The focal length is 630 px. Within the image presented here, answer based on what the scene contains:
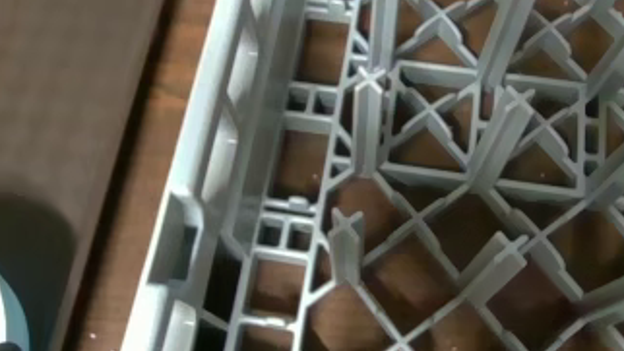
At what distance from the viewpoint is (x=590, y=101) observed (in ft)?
0.979

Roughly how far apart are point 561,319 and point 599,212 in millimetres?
53

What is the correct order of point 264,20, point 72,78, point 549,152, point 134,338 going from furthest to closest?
point 72,78
point 549,152
point 264,20
point 134,338

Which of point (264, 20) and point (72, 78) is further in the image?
point (72, 78)

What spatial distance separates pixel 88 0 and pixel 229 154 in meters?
0.162

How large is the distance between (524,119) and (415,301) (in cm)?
10.0

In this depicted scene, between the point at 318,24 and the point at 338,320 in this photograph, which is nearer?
the point at 338,320

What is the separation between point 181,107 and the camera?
12.71 inches

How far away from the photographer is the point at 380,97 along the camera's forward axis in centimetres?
22.3

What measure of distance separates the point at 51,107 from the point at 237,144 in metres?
0.131

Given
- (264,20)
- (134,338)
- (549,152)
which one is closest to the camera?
(134,338)

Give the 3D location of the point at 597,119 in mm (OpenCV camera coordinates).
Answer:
(135, -26, 291)

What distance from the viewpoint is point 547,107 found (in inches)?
11.92

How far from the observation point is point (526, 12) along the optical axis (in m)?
0.246

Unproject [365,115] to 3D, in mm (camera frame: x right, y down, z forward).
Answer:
(21, -23, 239)

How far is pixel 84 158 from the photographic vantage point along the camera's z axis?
0.314m

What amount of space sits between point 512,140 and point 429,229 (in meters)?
0.060

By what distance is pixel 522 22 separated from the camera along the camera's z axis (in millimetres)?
252

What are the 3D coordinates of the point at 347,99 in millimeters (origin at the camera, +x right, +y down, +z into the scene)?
(18, -37, 311)

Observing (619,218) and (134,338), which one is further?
(619,218)

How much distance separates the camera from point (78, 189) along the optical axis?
30.9 centimetres

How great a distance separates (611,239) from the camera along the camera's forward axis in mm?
280

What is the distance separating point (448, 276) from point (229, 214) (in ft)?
0.344
